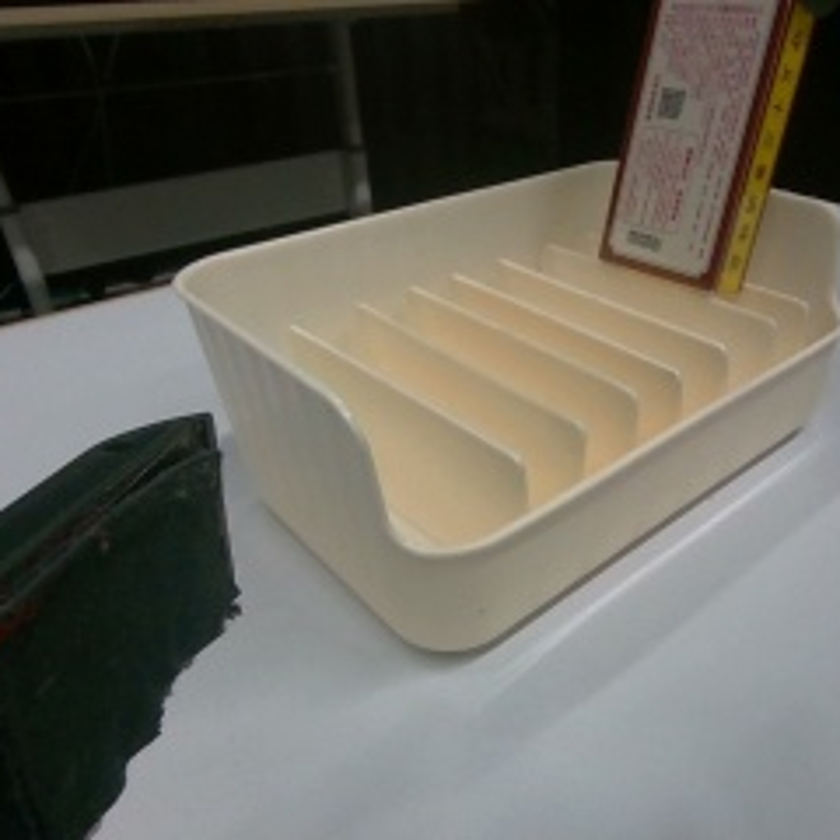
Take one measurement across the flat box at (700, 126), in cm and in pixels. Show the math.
Physical size: about 6.3 cm
Edge pixels: (633, 106), (777, 149)
Size in pixels = sqrt((777 - 633)^2 + (149 - 106)^2) = 150 px
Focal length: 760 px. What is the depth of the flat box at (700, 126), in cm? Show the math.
Distance from the camera = focal length * physical size / size in pixels = 760 * 6.3 / 150 = 31.9 cm
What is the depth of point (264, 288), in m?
0.274
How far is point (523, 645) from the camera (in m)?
0.235
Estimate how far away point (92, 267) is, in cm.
184.7
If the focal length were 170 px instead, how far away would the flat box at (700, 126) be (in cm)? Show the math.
Distance from the camera = focal length * physical size / size in pixels = 170 * 6.3 / 150 = 7.1 cm
